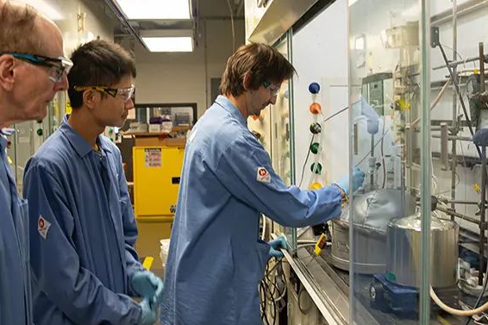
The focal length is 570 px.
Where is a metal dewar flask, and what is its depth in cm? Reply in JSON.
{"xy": [366, 231], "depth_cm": 161.0}
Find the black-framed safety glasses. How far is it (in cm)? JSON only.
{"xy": [46, 61], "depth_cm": 119.0}
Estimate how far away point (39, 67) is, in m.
1.18
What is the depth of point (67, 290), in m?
1.40
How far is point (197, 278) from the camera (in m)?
1.79
